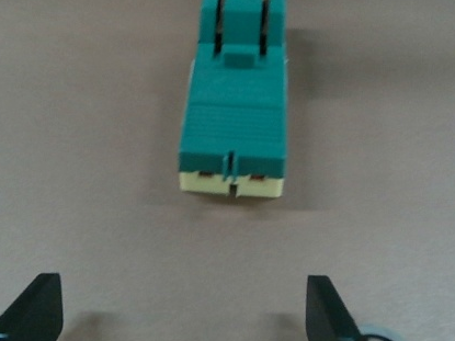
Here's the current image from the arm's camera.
Query: Left/right offset of the switch at pixel 234,108 with respect to the end effector? Use cm.
Result: Should be 2.0 cm right.
Query: Please estimate how far the switch at pixel 234,108 lies ahead of the gripper tips along its pointing axis. Use cm.
Result: About 2.5 cm.
Query: Say whether I should move up or down, in my camera's view, to point at the switch at pixel 234,108.
Result: It has to go up to point at the switch at pixel 234,108.
